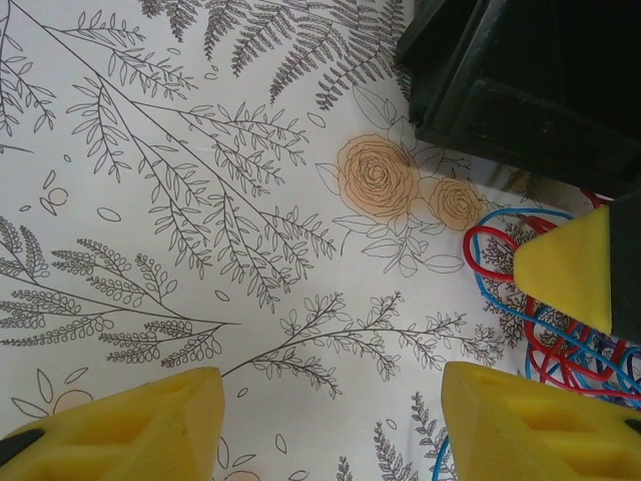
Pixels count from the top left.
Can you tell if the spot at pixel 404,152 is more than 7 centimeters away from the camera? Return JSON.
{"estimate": true}
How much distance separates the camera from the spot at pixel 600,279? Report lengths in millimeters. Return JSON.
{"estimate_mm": 105}
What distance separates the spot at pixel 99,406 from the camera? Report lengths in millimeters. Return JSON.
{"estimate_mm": 73}
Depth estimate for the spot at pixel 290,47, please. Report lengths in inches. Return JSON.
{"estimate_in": 6.8}
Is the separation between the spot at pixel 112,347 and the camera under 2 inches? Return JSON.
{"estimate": false}
